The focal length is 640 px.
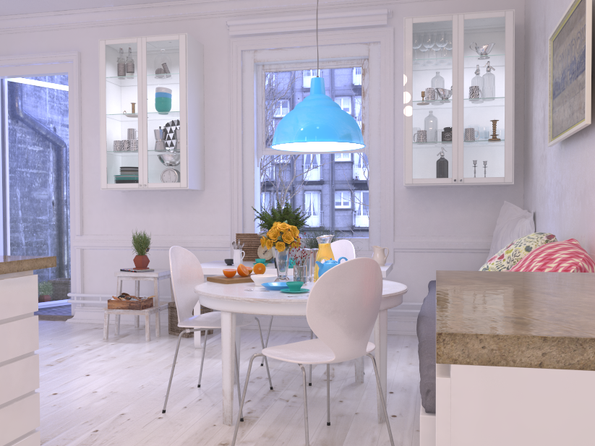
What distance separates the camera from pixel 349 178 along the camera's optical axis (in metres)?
8.89

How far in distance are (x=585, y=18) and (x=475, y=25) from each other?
2205 mm

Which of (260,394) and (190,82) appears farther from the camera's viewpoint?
(190,82)

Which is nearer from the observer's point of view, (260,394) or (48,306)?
(260,394)

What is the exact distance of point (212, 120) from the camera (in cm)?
578

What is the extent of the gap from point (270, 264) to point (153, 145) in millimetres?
1471

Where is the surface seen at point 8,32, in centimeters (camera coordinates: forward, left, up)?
(620, 281, 184)

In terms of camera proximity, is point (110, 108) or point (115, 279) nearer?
point (110, 108)

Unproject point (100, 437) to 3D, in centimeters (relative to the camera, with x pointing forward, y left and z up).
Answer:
(289, 90, -98)

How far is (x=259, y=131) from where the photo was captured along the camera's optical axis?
5.83m

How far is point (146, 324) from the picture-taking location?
5.12 m

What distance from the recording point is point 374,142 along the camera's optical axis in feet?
18.1

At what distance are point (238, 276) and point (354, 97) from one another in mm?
2578

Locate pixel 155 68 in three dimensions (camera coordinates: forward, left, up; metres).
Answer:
(5.47, 1.21, 1.32)

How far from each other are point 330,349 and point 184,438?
31.2 inches

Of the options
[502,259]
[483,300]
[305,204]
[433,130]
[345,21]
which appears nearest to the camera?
[483,300]

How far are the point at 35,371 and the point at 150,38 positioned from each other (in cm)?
366

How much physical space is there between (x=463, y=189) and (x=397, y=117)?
809 millimetres

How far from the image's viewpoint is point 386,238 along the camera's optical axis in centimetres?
546

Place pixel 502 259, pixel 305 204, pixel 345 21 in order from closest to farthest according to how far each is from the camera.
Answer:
pixel 502 259 < pixel 345 21 < pixel 305 204

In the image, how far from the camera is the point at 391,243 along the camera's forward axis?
5451 mm

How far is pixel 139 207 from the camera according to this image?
19.5 feet

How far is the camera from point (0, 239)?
640 centimetres
